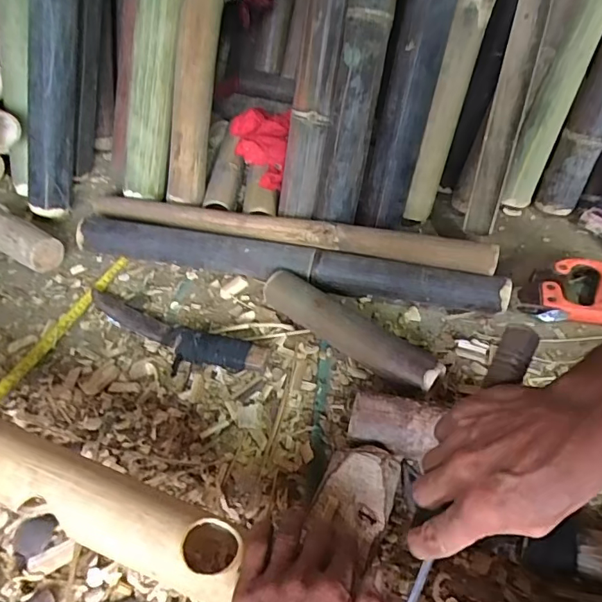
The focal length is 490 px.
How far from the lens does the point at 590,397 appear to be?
0.306m

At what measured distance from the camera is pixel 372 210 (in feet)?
2.560

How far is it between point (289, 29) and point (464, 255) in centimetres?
74.1

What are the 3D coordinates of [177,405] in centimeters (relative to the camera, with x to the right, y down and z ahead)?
(-15.4, 13.0, 60.5)

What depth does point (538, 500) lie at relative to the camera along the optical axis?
0.287 m

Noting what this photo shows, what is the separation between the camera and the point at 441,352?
0.656m

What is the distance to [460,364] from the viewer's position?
64.5 cm

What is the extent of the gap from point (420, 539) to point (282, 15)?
3.496 ft

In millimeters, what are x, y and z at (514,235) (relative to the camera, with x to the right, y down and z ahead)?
(363, -111, 825)

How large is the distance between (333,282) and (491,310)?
22.4 centimetres

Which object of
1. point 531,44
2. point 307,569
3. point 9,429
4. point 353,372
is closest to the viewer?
point 307,569

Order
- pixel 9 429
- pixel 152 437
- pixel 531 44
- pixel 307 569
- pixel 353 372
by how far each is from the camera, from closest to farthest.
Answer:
pixel 307 569, pixel 9 429, pixel 152 437, pixel 353 372, pixel 531 44

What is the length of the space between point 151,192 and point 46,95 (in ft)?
0.673

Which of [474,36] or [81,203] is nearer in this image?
[474,36]

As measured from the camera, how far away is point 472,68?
30.17 inches

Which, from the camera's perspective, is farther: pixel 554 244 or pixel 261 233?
pixel 554 244

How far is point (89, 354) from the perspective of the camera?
2.144 feet

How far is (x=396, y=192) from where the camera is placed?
770 mm

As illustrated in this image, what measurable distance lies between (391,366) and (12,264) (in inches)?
23.73

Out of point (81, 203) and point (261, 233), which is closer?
point (261, 233)

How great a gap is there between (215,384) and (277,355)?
0.092 metres

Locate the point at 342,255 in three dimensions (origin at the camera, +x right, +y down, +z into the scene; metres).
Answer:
(0.060, -0.066, 0.706)

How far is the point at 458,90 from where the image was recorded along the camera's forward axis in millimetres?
740
